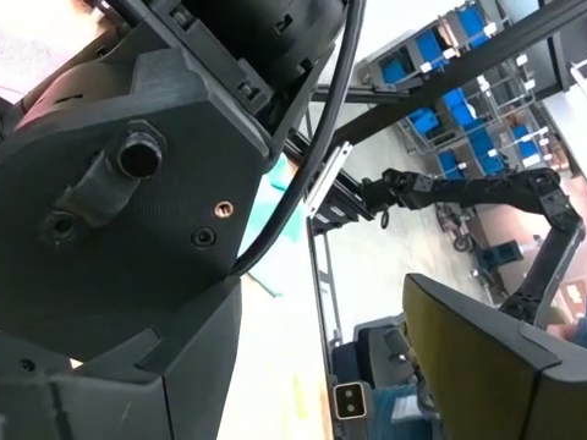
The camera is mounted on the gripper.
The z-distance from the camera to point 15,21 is 37 cm.
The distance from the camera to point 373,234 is 330 cm.
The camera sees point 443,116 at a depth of 481 cm.
